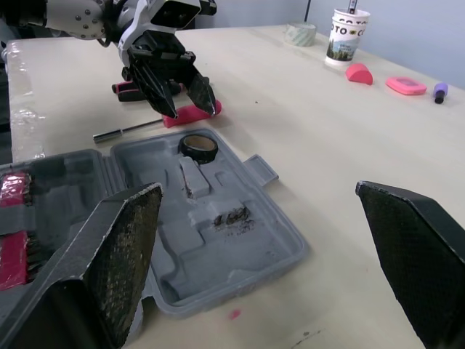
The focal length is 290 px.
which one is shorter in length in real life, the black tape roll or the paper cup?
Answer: the black tape roll
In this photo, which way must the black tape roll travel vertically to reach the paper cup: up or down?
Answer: up
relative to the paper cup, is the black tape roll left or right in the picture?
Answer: left
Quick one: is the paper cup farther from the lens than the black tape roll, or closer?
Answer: farther
